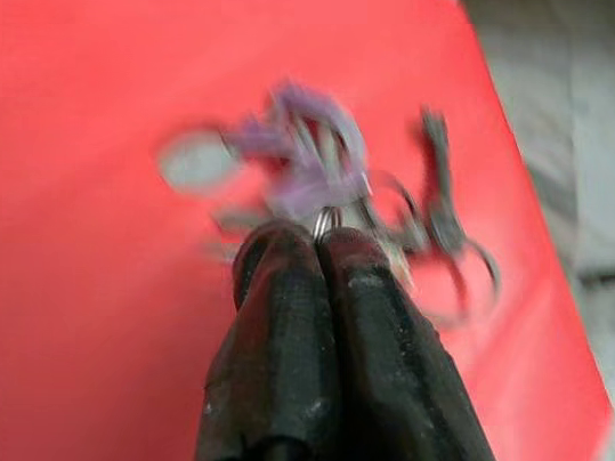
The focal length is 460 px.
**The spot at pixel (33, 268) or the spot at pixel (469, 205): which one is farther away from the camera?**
The spot at pixel (469, 205)

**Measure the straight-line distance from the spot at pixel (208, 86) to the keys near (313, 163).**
About 1.8 inches

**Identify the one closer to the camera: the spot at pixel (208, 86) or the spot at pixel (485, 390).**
The spot at pixel (485, 390)

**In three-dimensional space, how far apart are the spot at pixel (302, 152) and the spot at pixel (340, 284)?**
About 3.6 inches

